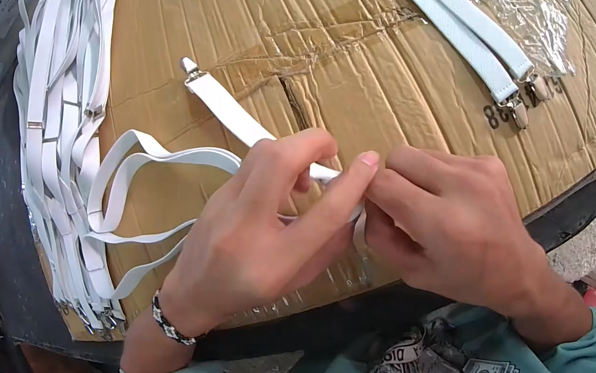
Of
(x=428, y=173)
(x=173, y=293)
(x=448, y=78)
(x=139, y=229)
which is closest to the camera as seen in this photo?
(x=428, y=173)

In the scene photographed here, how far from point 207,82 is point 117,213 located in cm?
18.4

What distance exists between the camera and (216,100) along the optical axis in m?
0.25

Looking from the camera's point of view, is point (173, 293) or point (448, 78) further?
point (448, 78)

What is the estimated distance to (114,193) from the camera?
0.913 ft

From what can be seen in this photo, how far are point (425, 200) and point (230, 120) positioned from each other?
180mm

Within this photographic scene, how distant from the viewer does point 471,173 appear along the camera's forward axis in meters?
0.13

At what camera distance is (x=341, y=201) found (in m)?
0.14

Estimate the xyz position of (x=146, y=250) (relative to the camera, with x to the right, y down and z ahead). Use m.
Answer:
(-0.175, 0.076, 0.297)

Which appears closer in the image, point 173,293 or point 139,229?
point 173,293

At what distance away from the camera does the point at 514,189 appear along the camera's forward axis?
195 mm

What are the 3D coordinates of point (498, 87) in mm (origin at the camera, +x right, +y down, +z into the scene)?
(167, -80, 189)

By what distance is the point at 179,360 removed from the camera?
0.24 meters

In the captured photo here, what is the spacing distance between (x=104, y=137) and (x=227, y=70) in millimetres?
196

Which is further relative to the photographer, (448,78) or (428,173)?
(448,78)

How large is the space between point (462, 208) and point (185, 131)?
0.26m

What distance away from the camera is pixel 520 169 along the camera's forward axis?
192mm

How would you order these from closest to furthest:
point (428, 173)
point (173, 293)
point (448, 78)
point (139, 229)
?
point (428, 173)
point (173, 293)
point (448, 78)
point (139, 229)

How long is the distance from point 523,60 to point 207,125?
30.7 centimetres

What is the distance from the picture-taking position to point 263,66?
0.26 metres

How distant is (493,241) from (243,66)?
0.25m

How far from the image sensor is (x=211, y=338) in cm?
29.5

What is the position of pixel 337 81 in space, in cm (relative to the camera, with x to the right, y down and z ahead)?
(3.3, -8.9, 23.6)
